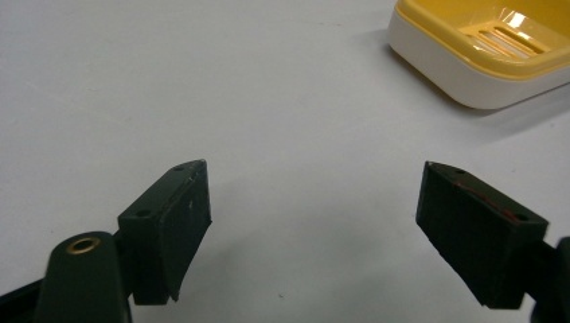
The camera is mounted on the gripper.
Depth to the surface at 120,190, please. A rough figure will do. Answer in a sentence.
The camera is separated from the surface at 120,190 by 0.15 m.

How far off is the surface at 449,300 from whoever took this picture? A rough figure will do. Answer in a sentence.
From the viewpoint of this photo, the surface at 449,300 is 0.14 m away.

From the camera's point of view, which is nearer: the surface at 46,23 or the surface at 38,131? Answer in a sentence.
Of the surface at 46,23 and the surface at 38,131, the camera is closer to the surface at 38,131.

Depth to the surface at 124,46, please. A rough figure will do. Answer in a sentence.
As far as I can tell, the surface at 124,46 is 0.24 m from the camera.

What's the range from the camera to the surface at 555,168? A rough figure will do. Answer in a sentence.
The range from the camera to the surface at 555,168 is 0.20 m.

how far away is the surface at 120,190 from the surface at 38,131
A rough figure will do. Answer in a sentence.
distance from the surface at 38,131 to the surface at 120,190 is roughly 0.06 m

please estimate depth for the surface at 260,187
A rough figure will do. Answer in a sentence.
The camera is separated from the surface at 260,187 by 0.17 m.

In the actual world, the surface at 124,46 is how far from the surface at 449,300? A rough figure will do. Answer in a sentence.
The surface at 449,300 lies at a distance from the surface at 124,46 of about 0.29 m.

